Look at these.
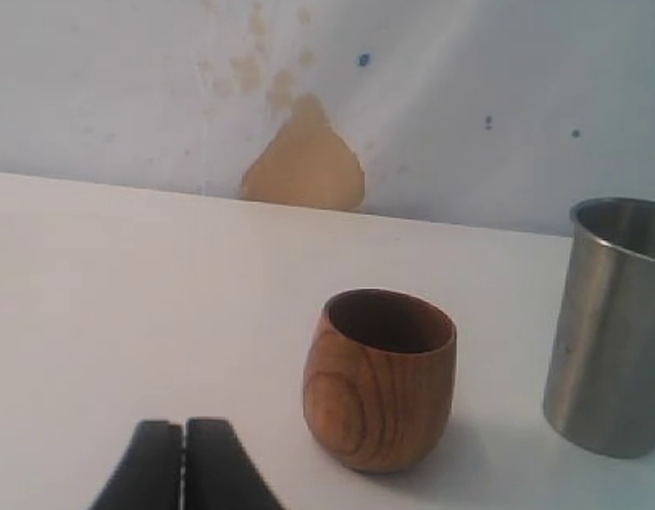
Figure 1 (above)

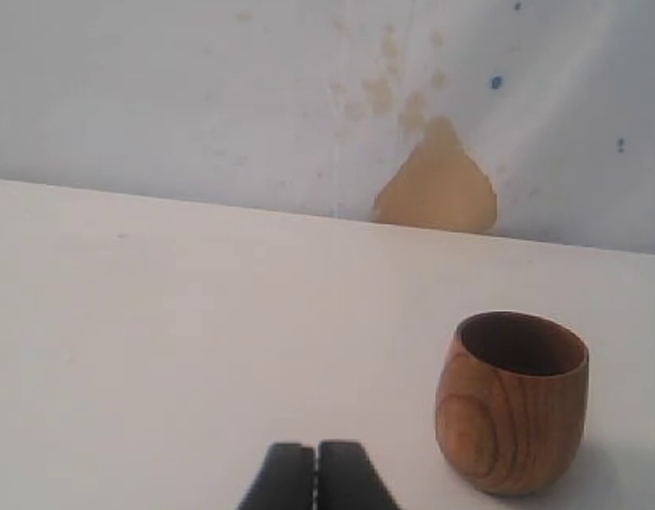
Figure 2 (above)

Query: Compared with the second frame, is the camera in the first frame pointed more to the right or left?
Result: right
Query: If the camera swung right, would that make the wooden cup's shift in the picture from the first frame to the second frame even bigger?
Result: no
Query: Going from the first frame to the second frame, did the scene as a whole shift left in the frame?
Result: no
